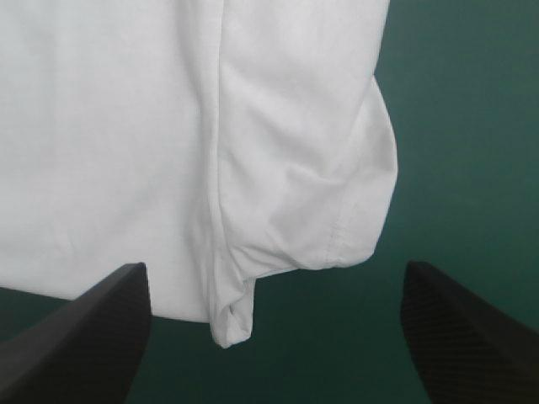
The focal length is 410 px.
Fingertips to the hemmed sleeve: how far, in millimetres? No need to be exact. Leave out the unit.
117
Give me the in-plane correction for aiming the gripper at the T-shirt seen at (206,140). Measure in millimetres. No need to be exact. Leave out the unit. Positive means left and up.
(+35, +15)
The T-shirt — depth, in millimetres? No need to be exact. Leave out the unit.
223
